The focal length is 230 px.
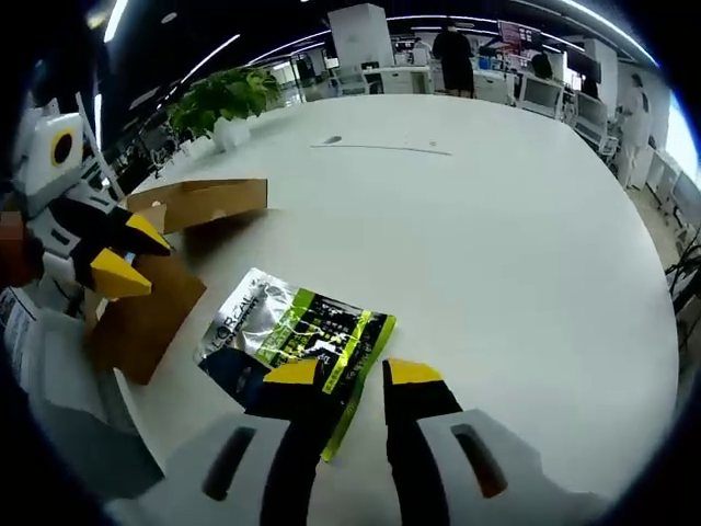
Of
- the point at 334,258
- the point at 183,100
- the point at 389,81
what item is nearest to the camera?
the point at 334,258

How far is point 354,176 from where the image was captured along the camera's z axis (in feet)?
1.076

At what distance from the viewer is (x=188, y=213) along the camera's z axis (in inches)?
7.48

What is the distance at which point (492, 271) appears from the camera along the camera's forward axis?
0.592 feet

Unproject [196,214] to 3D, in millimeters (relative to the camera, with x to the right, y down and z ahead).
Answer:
(-162, -47, 199)

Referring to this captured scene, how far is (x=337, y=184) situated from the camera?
32.1 centimetres

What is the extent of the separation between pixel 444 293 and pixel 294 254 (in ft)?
0.509

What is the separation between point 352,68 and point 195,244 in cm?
336.9

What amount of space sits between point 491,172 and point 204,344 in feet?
1.392

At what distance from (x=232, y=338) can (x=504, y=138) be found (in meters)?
0.578

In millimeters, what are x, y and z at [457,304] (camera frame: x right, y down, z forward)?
(85, 36, 169)

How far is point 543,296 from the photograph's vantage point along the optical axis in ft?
0.493

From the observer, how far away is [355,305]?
0.188 meters

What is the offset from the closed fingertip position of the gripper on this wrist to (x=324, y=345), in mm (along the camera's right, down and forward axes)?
(-32, 11, 39)

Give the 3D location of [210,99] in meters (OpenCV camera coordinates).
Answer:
(-0.430, -0.490, 0.480)

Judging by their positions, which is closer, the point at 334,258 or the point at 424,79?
the point at 334,258

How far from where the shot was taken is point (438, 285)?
7.25 inches

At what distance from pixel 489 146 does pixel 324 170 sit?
313 mm

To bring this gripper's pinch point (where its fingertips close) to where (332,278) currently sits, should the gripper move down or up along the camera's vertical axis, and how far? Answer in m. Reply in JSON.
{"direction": "up", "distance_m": 0.037}

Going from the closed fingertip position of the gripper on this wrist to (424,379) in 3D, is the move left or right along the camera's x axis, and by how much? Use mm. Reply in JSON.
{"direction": "right", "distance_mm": 18}

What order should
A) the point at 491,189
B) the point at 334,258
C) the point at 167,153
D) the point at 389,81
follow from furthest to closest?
the point at 167,153 > the point at 389,81 > the point at 491,189 > the point at 334,258

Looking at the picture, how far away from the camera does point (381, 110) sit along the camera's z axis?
23.44 inches

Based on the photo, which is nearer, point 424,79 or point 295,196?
point 295,196

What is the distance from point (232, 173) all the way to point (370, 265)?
45.1cm

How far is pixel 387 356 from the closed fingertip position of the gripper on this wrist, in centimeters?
3.4

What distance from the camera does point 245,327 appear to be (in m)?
0.190

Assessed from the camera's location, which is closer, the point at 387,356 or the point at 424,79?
the point at 387,356
